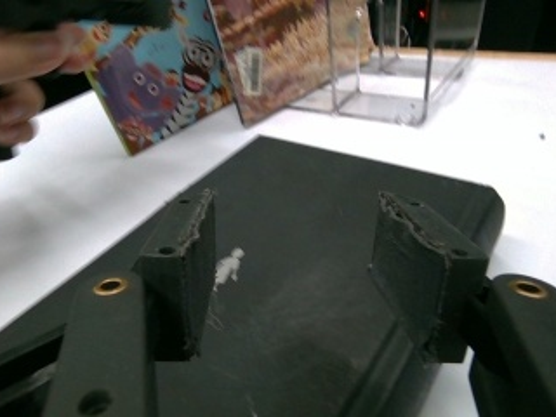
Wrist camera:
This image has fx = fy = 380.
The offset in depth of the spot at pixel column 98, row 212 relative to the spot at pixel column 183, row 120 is -0.091 metres.
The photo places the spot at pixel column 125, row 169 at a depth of 0.328 metres.
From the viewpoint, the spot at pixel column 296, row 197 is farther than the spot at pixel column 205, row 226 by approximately 0.107 metres.
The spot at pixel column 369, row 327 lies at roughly 0.130 metres from the camera.
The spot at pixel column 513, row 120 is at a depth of 0.293 metres.
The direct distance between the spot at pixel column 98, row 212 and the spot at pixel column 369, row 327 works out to 0.228 metres.
